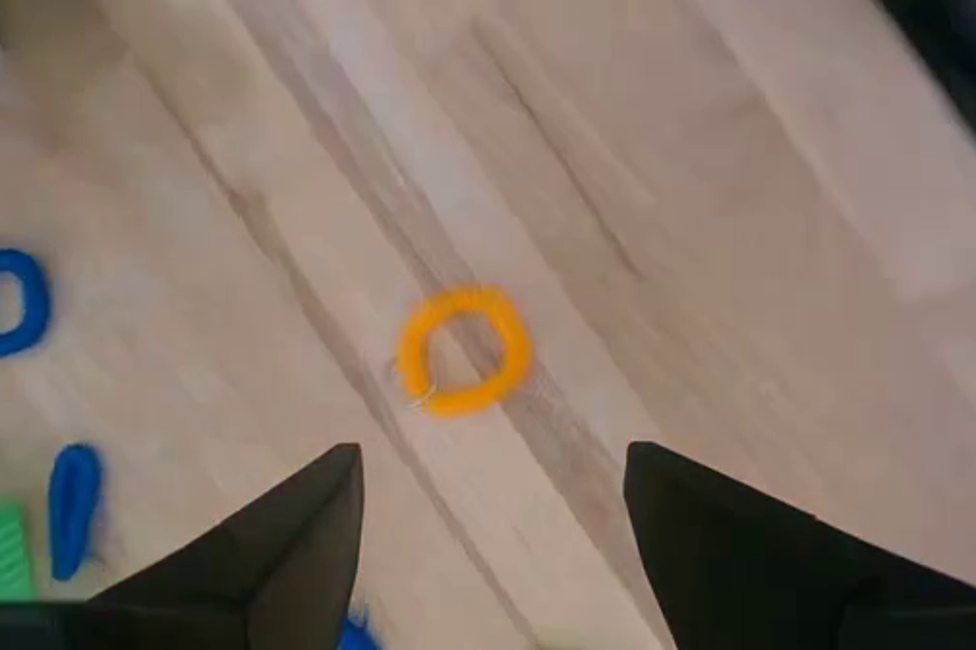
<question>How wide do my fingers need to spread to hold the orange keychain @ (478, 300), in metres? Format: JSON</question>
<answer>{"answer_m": 0.054}</answer>
